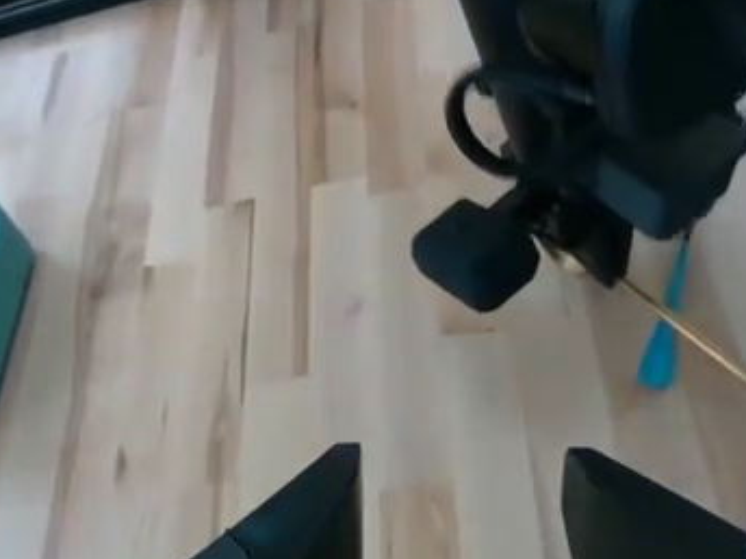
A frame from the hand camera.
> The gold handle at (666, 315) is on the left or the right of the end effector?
Right.
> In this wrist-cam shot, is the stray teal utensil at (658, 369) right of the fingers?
Yes.
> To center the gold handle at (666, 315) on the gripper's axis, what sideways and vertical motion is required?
Right: 0.143m, down: 0.062m.
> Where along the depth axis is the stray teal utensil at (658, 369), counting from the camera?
0.392m.
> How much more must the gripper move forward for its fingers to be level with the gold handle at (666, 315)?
0.294m.
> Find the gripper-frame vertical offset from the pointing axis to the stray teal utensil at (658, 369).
Down: 0.087m.
